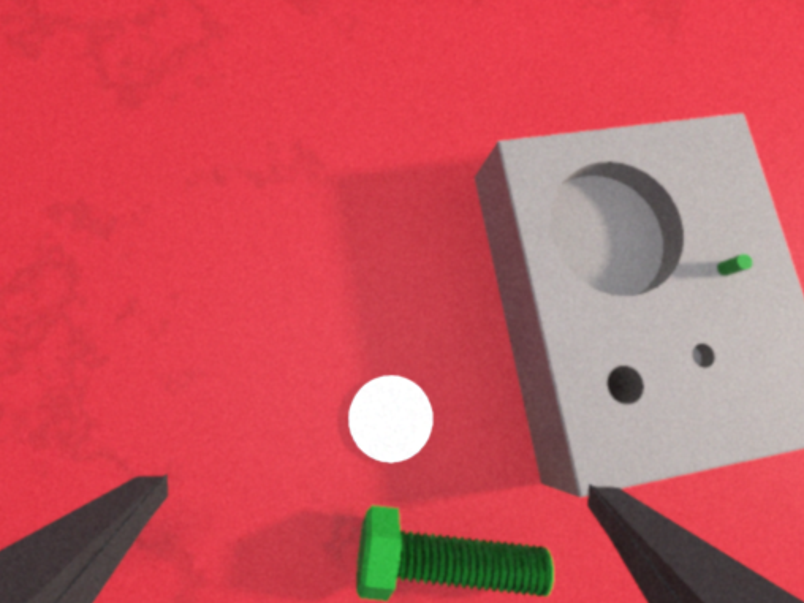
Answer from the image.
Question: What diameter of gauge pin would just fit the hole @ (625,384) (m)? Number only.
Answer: 0.010

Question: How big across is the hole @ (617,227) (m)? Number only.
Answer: 0.038

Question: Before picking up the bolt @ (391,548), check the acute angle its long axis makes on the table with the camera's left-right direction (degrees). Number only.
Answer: 7

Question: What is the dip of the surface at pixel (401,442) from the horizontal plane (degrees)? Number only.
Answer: 0

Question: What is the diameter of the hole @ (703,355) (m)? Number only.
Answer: 0.006

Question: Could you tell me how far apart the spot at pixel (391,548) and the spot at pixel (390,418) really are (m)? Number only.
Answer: 0.034

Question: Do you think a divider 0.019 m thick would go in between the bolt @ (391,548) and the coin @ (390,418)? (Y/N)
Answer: N

